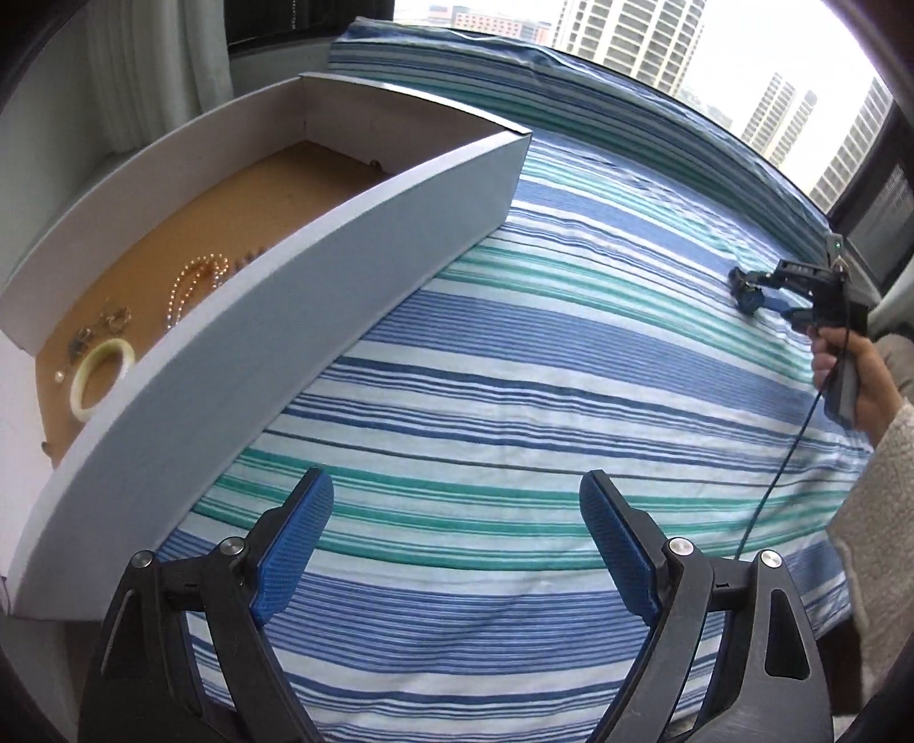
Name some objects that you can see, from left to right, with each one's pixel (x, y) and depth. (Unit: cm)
1. pearl bead necklace: [216, 266]; 24.2 cm
2. striped cloth: [456, 586]; 16.8 cm

